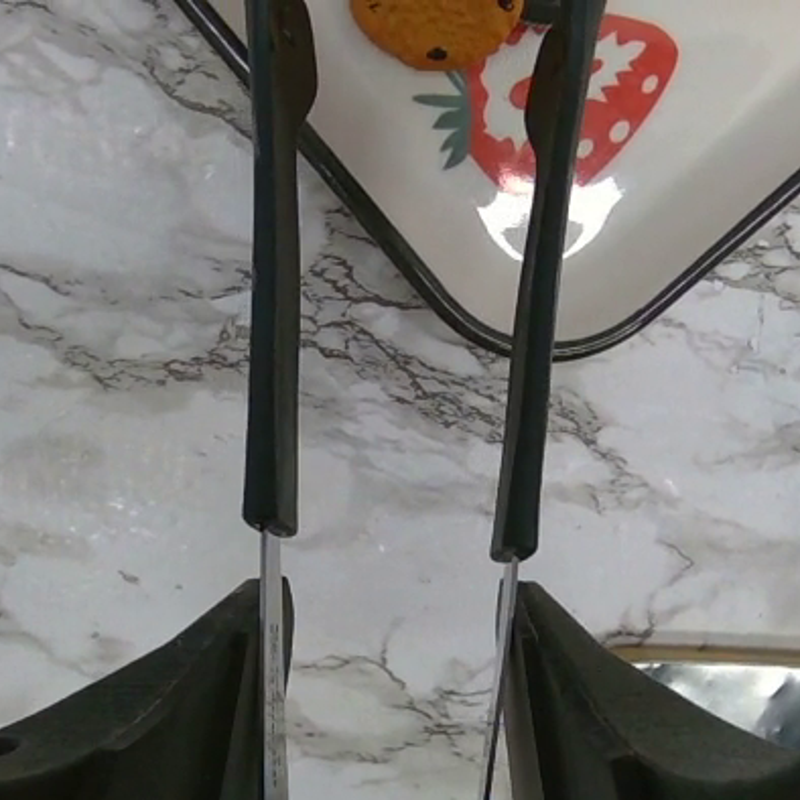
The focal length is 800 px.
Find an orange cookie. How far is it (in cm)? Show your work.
Pixel: (433, 35)
Opposite edges: (368, 35), (508, 35)
Size in pixels = 508 - 368 = 140 px
Real size ≈ 3.3 cm
Distance from the camera = focal length × real size / size in pixels = 800 × 3.3 / 140 = 18.9 cm
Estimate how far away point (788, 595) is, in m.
0.287
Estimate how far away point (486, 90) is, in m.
0.203
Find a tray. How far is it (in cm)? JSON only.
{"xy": [721, 102], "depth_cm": 21.5}
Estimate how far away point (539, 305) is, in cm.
12.4
